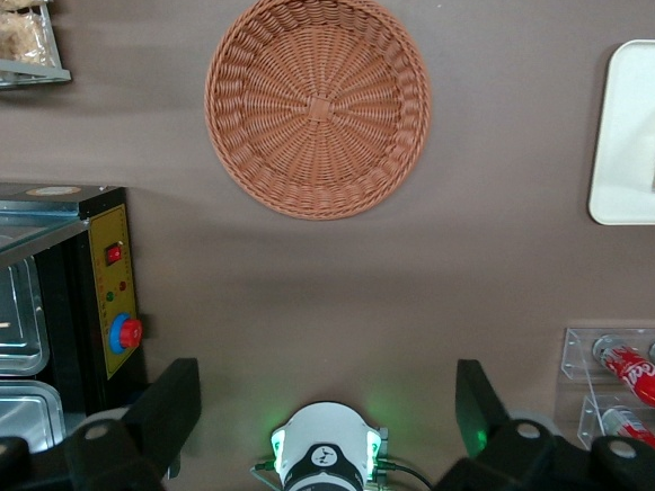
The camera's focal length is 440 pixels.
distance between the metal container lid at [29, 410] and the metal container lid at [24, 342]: 96mm
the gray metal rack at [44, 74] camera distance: 535mm
